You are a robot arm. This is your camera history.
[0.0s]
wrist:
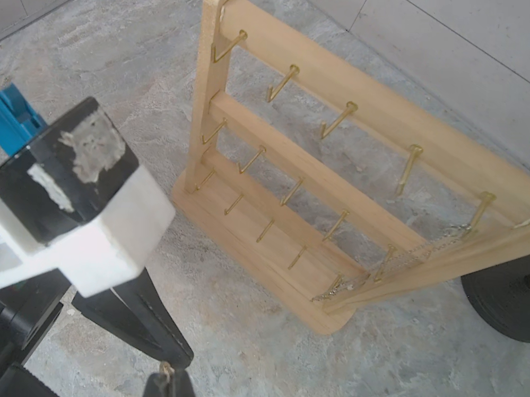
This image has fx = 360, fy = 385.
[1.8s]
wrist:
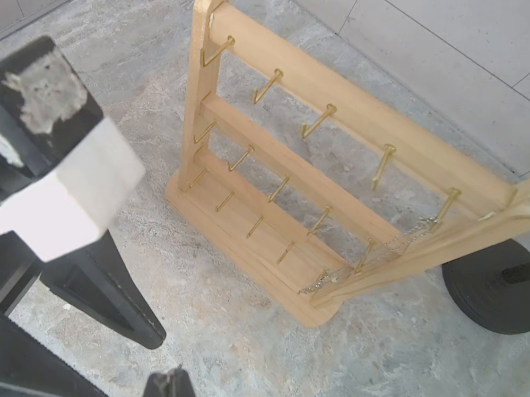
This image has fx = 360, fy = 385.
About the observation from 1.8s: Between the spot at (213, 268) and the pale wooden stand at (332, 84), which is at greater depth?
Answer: the spot at (213, 268)
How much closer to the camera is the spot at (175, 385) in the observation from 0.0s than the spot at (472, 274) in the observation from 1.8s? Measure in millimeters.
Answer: 443 mm
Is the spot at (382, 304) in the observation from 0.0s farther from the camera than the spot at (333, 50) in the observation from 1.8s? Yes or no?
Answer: no
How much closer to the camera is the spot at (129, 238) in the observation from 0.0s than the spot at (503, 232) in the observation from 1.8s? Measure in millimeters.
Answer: 131 mm
